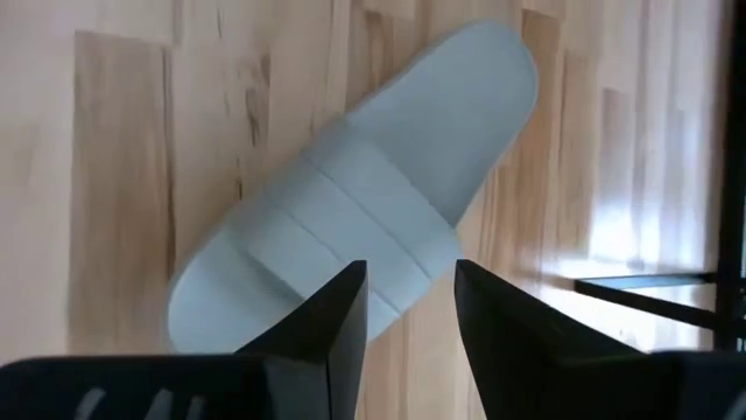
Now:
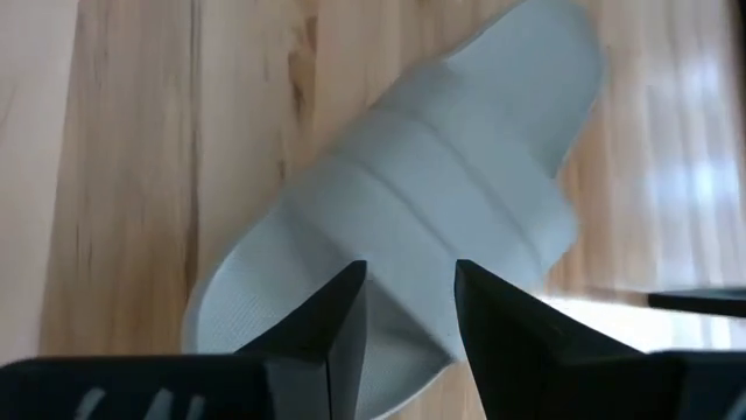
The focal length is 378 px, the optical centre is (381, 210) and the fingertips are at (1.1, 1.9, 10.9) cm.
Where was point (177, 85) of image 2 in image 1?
[154, 121]
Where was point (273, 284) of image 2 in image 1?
[231, 287]
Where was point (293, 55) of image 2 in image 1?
[249, 91]
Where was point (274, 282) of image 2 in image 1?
[232, 286]
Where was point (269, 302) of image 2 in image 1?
[230, 301]
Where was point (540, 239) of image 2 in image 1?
[427, 263]
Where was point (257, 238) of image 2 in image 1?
[213, 251]
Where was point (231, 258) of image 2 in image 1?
[192, 267]
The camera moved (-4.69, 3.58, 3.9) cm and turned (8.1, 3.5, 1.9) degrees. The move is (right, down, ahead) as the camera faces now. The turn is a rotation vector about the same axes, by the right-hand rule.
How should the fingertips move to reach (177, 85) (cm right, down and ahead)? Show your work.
Same point in image 1: (154, 121)
Lens distortion: small
Without the rotation = (154, 121) rotated by (-8.1, -3.5, -1.9) degrees = (125, 182)
Disparity in y = 182 − 85 = 97 px
Pixels from centre = 182 − 210 = -28 px
Depth = (focal length × move down − pixels from centre × move ahead) / disparity = (378 × 3.58 − (-28) × 3.9) / 97 = (1353.24 − (-109.2)) / 97 = 1462.44 / 97 = 15.1 cm
Right of the camera = (x − centre x) × depth / focal length = (177 − 381) × 15.1 / 378 = -8.1 cm
Down from the camera = (y − centre y) × depth / focal length = (85 − 210) × 15.1 / 378 = -5.0 cm
From the fingertips = (right, down, depth) − fingertips = (-8.1, -5.0, 15.1) − (1.1, 1.9, 10.9) = (-9.2, -6.9, 4.2) cm
Between the fingers? no
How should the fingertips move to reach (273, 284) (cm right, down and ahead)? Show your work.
Same point in image 1: (231, 287)
Lens distortion: small
Without the rotation = (231, 287) rotated by (-8.1, -3.5, -1.9) degrees = (200, 353)
Disparity in x = 200 − 273 = -73 px
Pixels from centre = 200 − 381 = -181 px
Depth = (focal length × move right − pixels from centre × move ahead) / disparity = (378 × (-4.69) − (-181) × 3.9) / (-73) = (-1772.82 − (-705.9)) / (-73) = -1066.92 / (-73) = 14.6 cm
Right of the camera = (x − centre x) × depth / focal length = (273 − 381) × 14.6 / 378 = -4.2 cm
Down from the camera = (y − centre y) × depth / focal length = (284 − 210) × 14.6 / 378 = 2.9 cm
From the fingertips = (right, down, depth) − fingertips = (-4.2, 2.9, 14.6) − (1.1, 1.9, 10.9) = (-5.3, 1.0, 3.7) cm
Between the fingers? no
